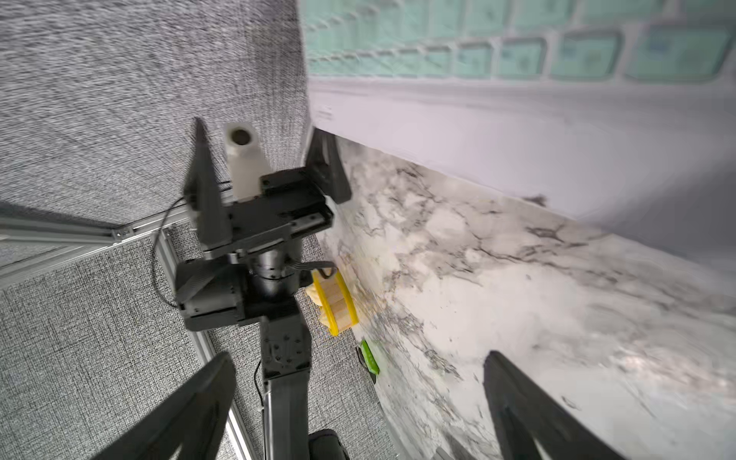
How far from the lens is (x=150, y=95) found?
27.9cm

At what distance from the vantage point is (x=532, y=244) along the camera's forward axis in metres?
0.120

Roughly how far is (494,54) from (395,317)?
0.327 meters

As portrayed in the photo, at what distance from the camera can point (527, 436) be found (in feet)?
0.256

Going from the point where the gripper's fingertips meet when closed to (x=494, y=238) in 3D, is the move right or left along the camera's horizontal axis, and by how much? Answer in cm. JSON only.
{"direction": "right", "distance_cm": 7.2}

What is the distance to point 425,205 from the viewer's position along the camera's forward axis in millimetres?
188

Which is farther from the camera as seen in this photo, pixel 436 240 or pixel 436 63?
pixel 436 240

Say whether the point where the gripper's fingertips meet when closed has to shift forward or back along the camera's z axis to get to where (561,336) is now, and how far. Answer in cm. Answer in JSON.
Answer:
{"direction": "forward", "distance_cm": 2.8}

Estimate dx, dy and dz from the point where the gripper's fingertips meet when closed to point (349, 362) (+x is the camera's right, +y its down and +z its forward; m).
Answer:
(-0.036, 0.363, 0.733)

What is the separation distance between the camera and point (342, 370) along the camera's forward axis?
822mm

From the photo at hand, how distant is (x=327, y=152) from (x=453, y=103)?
0.142 meters

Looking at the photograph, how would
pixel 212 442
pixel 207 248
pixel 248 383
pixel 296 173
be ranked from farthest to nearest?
pixel 248 383
pixel 296 173
pixel 207 248
pixel 212 442

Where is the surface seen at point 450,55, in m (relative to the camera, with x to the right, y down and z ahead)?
(0.028, -0.049, 0.079)

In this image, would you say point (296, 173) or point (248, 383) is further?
point (248, 383)

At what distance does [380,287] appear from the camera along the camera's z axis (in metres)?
0.360

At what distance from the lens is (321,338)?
2.639ft

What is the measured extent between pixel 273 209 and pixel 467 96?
18.2 cm

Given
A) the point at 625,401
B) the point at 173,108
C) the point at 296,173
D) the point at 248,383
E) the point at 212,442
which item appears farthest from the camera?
the point at 248,383

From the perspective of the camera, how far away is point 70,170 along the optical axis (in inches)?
13.44

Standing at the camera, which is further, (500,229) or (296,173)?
(296,173)

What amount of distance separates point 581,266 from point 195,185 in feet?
0.717

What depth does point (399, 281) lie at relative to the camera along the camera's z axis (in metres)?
0.289

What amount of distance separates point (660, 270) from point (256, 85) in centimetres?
38.4

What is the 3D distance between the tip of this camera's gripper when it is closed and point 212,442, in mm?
52

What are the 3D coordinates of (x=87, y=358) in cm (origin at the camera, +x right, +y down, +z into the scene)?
(-68.4, 31.2, 64.4)

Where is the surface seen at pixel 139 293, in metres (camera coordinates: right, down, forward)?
(-0.582, 0.168, 0.678)

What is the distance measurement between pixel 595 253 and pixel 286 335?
26.1 cm
